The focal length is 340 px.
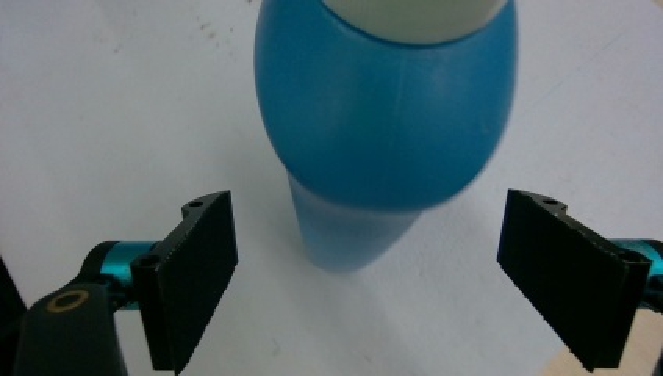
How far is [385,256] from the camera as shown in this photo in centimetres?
21.1

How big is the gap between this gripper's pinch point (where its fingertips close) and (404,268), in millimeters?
111

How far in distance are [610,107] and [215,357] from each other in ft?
1.056

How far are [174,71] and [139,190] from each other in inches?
3.47

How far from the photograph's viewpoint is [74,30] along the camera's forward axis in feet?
0.803

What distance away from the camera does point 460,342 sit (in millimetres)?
198

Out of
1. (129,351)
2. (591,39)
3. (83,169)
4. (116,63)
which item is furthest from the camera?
(591,39)

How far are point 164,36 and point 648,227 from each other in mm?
362

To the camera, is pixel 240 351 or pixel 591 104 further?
pixel 591 104

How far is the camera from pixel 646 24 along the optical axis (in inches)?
10.89

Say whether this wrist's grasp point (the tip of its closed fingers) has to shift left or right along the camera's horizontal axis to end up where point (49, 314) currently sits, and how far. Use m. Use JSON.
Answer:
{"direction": "left", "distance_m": 0.054}

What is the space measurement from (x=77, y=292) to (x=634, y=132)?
33.2 cm

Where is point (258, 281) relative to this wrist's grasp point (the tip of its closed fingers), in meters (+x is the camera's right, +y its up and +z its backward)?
(-0.052, -0.047, -0.090)

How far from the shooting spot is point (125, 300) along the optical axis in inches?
2.66

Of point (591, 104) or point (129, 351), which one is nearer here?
point (129, 351)

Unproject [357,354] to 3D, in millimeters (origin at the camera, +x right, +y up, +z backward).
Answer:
(16, -95, -193)

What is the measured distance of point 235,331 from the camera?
19.4 cm

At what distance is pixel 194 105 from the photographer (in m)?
0.232

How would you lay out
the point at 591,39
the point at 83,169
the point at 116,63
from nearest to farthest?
the point at 83,169, the point at 116,63, the point at 591,39

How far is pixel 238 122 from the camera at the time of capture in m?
0.231

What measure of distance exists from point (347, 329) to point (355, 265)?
0.121 ft

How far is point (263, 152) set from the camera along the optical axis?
226 millimetres

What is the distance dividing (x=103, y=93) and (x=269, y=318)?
18.9 centimetres

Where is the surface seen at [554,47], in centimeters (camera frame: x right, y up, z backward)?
(17.6, 11.1, -26.4)

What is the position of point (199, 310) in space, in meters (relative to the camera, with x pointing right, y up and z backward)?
(-0.030, -0.028, -0.078)

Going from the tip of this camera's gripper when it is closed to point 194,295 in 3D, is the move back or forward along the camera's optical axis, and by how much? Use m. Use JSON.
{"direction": "back", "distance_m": 0.036}

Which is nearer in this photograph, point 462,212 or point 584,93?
point 462,212
